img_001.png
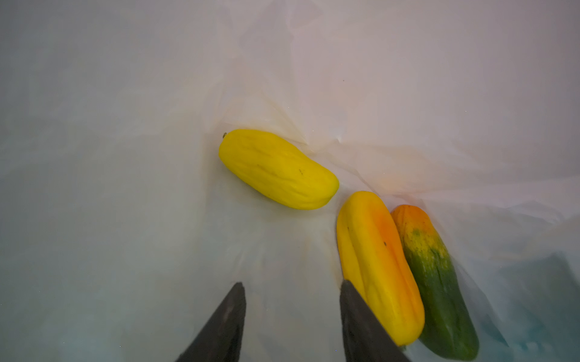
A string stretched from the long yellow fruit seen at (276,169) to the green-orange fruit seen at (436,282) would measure 165 mm.
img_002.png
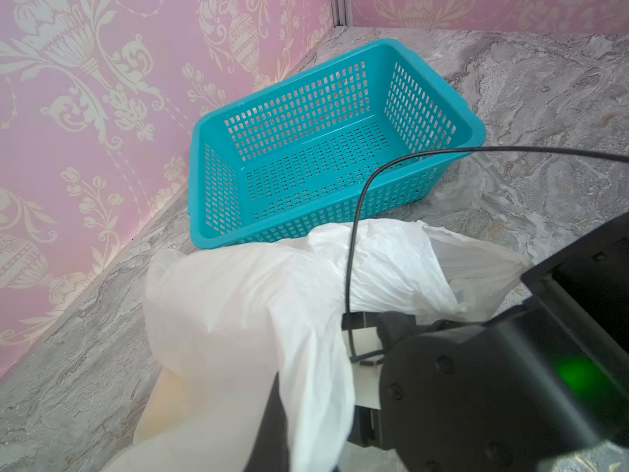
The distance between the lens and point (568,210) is 345 mm.
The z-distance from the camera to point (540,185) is 368 mm.
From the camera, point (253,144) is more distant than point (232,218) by 72 mm.
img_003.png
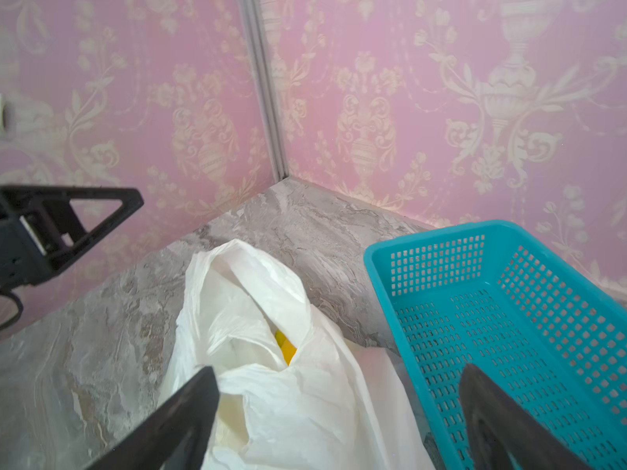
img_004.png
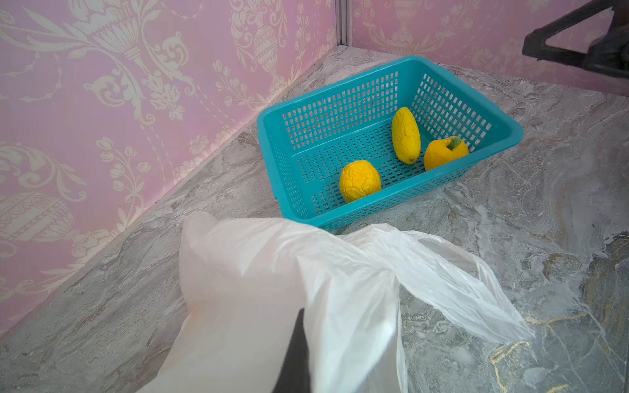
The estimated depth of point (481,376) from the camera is 256 mm.
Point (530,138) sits 422 mm from the camera.
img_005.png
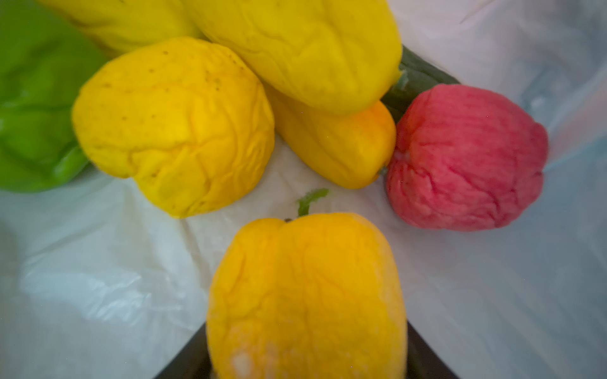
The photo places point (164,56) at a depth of 73 mm.
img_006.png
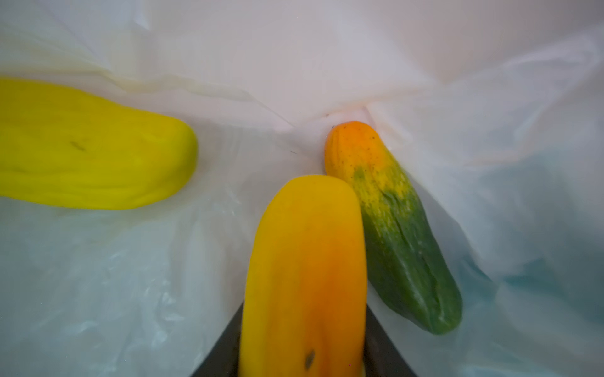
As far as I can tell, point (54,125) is 89 mm from the camera.
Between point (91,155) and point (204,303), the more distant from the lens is point (204,303).
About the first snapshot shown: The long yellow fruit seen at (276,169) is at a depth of 192 mm.
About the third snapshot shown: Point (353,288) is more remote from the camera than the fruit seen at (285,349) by 194 mm.
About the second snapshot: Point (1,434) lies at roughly 345 mm from the camera.
